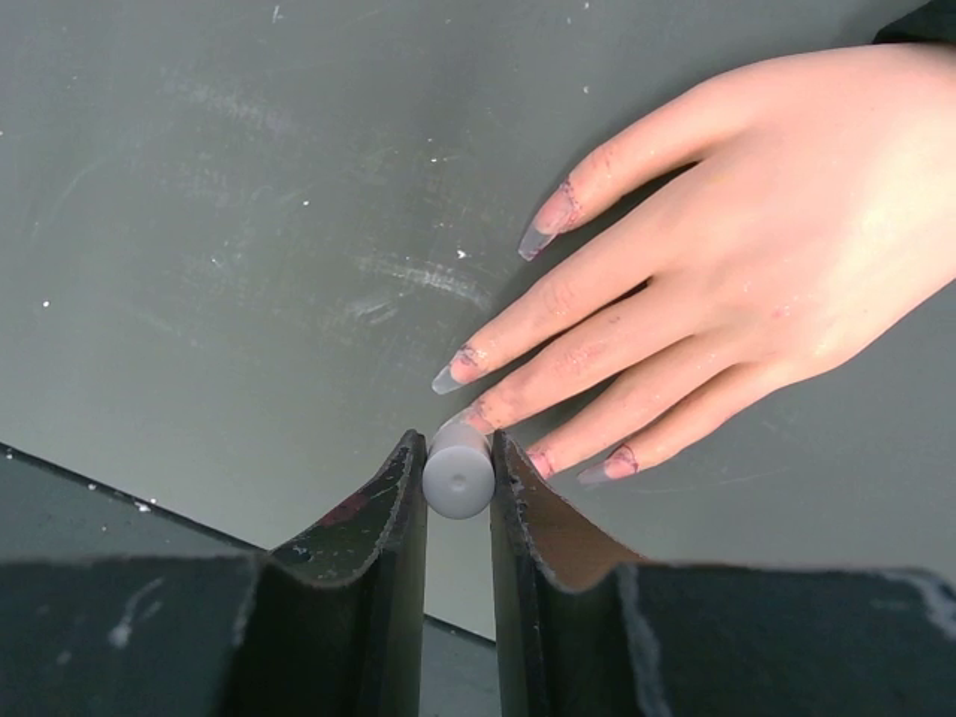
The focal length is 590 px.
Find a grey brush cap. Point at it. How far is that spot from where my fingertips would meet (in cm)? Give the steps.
Where the fingertips would meet: at (463, 443), depth ≈ 14.9 cm
Grey brush cap: at (457, 481), depth ≈ 11.0 cm
Forward = object depth - fingertip depth = 11.0 - 14.9 = -3.9 cm
Right of the fingertips ≈ 0.0 cm
Down from the fingertips ≈ 0.2 cm
Total distance = √(forward² + right² + down²) = √((-3.9)² + 0.0² + 0.2²) = 3.9 cm
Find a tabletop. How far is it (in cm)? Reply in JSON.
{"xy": [224, 224], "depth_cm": 20.0}
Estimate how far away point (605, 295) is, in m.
0.166
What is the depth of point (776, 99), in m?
0.149
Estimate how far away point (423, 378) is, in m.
0.206
